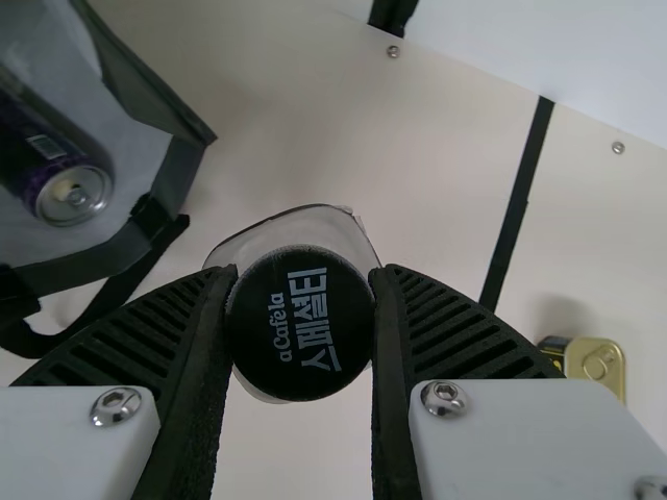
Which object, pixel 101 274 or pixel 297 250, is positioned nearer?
pixel 297 250

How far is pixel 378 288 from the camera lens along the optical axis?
0.10 meters

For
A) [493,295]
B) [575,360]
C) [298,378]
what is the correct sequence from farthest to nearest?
1. [493,295]
2. [575,360]
3. [298,378]

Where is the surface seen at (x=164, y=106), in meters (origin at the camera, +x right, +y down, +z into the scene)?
(-0.102, -0.085, 0.243)

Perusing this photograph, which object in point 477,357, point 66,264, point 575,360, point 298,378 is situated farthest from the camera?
point 575,360

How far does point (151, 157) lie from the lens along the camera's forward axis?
0.30 m

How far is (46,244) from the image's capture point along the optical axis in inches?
11.65

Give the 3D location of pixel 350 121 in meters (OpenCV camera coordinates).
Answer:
(0.016, -0.124, 0.398)

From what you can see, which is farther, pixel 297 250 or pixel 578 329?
pixel 578 329

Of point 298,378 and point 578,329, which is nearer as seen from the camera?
point 298,378

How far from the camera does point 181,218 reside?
1.175ft

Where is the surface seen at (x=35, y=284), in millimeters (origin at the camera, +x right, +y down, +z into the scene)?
(-202, 24, 275)

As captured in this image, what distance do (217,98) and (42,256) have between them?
0.20 metres

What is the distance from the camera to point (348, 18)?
413 millimetres

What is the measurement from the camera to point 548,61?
378 millimetres

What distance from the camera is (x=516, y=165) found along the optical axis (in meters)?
0.41

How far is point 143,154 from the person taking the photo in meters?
0.30

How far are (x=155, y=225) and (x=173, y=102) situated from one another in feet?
0.32

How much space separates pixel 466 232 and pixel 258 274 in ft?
1.10

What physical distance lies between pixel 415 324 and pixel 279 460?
0.31 m

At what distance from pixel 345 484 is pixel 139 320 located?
326 millimetres

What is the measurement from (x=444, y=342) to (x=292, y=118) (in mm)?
347

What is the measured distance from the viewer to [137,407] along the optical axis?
6.2 cm
